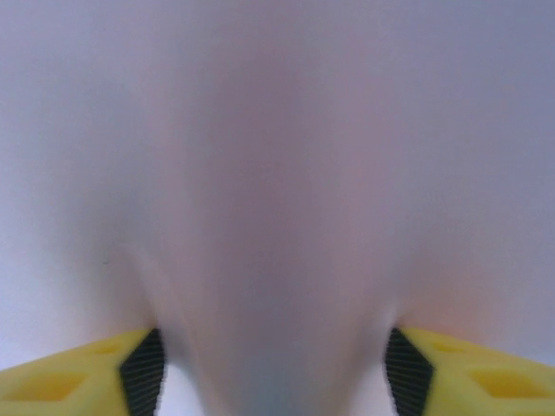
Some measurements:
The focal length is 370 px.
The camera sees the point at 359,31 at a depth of 6.0 centimeters.
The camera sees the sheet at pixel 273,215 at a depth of 7.6 centimeters.
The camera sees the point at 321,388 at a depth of 10.1 centimeters.
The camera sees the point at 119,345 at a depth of 7.9 centimeters.
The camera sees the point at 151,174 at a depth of 7.2 centimeters.
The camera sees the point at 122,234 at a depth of 7.8 centimeters.
